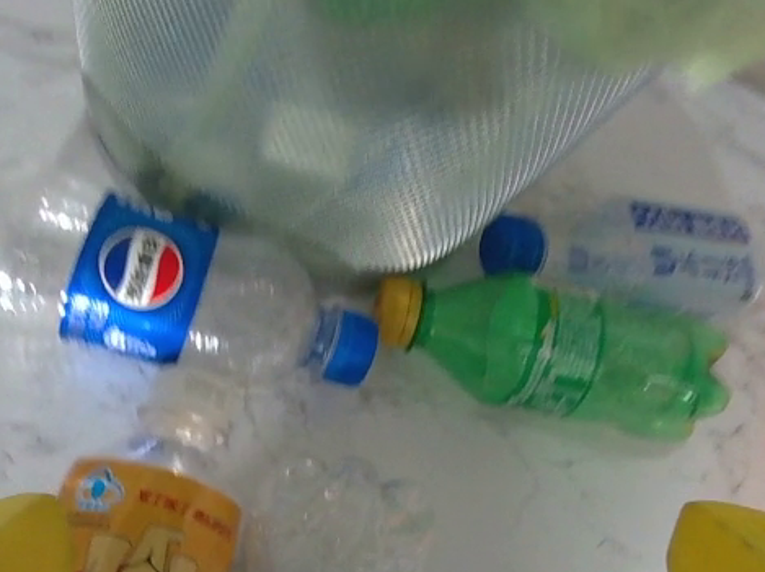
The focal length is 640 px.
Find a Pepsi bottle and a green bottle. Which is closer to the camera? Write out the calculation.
Pepsi bottle: at (124, 277), depth ≈ 21.1 cm
Green bottle: at (581, 356), depth ≈ 26.4 cm
Depths: 21.1 < 26.4
Answer: Pepsi bottle
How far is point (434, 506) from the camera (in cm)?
27.6
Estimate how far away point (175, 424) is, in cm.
21.9
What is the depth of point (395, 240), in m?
0.26
